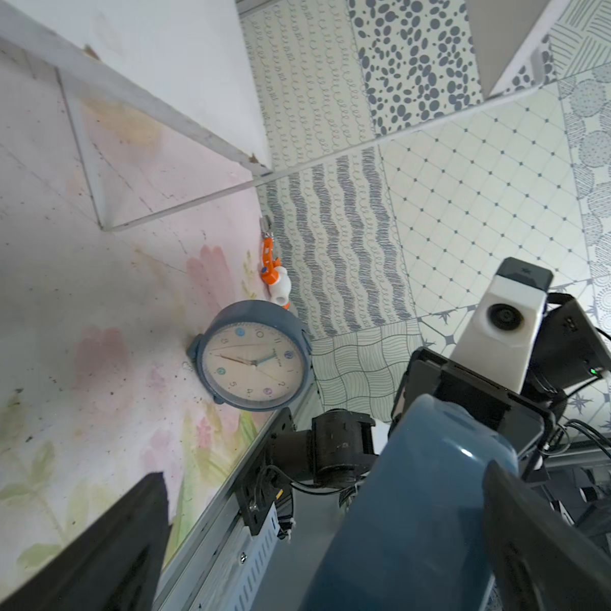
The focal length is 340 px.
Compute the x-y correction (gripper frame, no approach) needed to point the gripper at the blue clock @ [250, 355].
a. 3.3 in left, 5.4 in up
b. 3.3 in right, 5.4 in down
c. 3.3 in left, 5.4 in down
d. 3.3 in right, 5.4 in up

c

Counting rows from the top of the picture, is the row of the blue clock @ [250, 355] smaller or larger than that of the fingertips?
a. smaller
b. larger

a

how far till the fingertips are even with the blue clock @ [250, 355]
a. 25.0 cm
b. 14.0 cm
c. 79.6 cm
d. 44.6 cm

a

